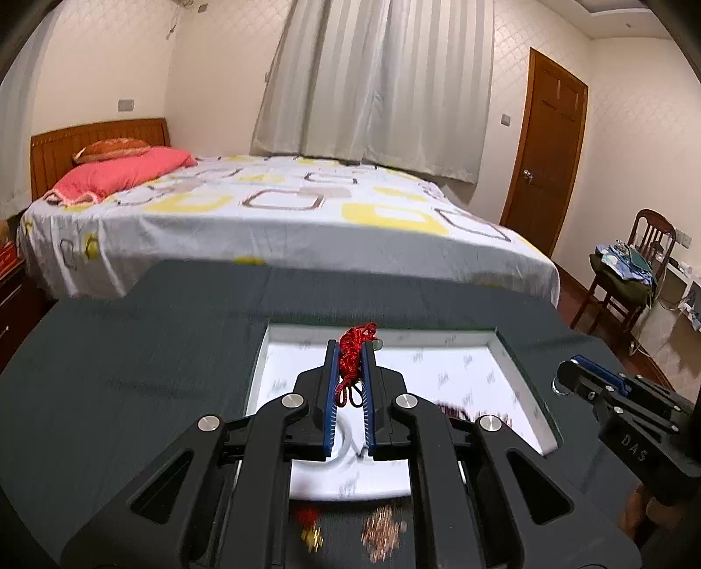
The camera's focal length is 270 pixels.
is the surface at (378, 149) closer than 2.4 m to the camera
Return a boolean.
true
The surface at (368, 254) and the surface at (345, 61): distance? No need to be exact.
As the crow flies, the surface at (368, 254) to the surface at (345, 61) is 1.6 m.
Need depth of the surface at (504, 390) from the camera. No need to be exact.
The surface at (504, 390) lies at roughly 0.3 m from the camera.
From the camera's point of view, which is nearer: the surface at (480, 168) or the surface at (345, 61)?
Comparing how far the surface at (480, 168) and the surface at (345, 61) are from the camera, the nearer is the surface at (345, 61).
Tell me the distance from the viewpoint to the surface at (489, 108). No need to be exact.
Along the camera's viewing axis, the surface at (489, 108) is 1.6 m out.
Can you estimate how far the surface at (378, 149) is from the surface at (249, 259)? No need to be exact.
A straight line from the surface at (249, 259) to the surface at (378, 149) would be 1.5 m long.
